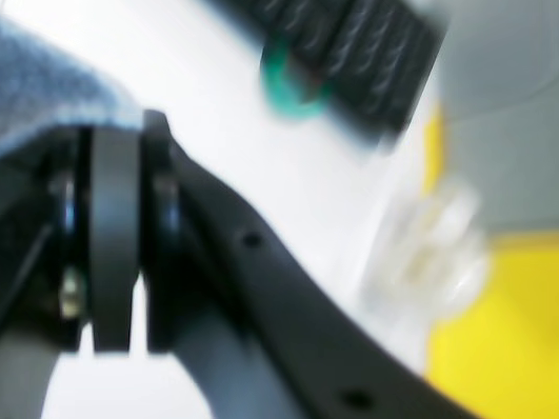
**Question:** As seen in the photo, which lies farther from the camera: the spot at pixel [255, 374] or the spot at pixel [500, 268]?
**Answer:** the spot at pixel [500, 268]

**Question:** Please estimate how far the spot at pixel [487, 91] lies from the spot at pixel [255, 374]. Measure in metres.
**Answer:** 0.415 metres

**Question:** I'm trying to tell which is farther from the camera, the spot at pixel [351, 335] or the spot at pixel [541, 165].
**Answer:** the spot at pixel [541, 165]

